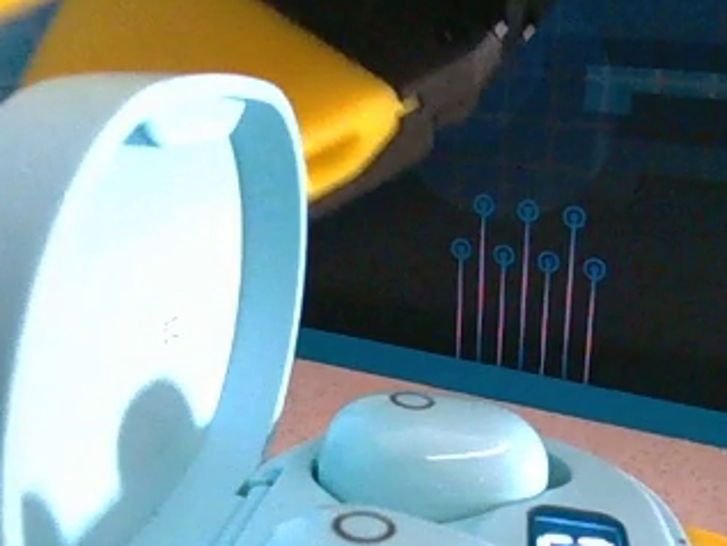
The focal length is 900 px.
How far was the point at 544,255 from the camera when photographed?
689 millimetres

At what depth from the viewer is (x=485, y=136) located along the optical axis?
682 mm

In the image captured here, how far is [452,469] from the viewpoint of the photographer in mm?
83

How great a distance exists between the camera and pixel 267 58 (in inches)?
5.26

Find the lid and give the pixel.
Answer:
(88, 370)

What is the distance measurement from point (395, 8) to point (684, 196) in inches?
21.00

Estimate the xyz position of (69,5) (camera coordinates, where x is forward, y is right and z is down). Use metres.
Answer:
(0.137, -0.044, -0.040)

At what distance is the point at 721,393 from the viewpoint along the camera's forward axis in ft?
2.143

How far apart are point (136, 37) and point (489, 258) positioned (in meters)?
0.593

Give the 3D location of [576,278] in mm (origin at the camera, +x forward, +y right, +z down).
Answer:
(682, 165, 4)

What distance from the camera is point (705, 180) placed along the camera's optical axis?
611 mm

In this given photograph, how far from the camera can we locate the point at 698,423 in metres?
0.638

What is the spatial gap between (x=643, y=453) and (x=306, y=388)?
0.833 ft

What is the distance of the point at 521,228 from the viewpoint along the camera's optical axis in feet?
2.266

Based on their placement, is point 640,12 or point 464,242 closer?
point 640,12

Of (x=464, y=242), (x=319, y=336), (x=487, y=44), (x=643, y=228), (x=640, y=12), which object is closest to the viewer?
(x=487, y=44)

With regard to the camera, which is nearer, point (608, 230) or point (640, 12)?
point (640, 12)

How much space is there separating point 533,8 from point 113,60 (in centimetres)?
6.9
